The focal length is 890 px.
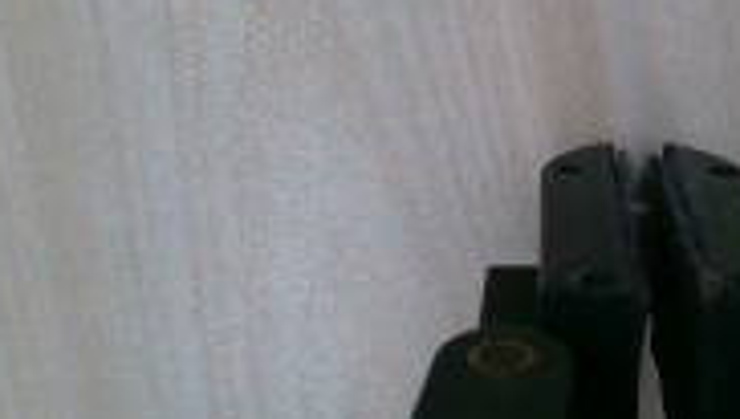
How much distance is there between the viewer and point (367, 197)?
0.114 meters

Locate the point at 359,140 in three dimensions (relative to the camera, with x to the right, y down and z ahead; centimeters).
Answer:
(-0.1, -0.9, 11.2)

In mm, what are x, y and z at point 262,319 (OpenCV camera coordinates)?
(-13, 14, 120)

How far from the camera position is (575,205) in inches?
3.18

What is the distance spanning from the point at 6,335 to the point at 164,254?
0.98 inches

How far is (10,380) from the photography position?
0.427 feet

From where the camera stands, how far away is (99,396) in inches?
5.03

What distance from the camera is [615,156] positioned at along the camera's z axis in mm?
104

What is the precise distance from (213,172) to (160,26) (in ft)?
0.063

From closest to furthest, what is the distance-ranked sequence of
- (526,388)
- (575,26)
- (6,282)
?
1. (526,388)
2. (575,26)
3. (6,282)

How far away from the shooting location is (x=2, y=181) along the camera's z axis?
12.4 cm

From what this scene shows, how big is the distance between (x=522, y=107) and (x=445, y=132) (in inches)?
0.40

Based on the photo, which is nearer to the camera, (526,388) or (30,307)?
(526,388)

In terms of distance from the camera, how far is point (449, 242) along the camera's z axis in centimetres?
11.2

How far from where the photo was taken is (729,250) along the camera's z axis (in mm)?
71

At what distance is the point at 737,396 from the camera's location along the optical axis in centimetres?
6.9

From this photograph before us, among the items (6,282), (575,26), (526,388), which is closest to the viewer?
(526,388)

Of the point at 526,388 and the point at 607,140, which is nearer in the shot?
the point at 526,388

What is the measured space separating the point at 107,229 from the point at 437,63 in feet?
0.157

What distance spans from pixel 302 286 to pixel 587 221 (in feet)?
0.162

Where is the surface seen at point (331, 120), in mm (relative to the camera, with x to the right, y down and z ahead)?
(-4, -11, 112)
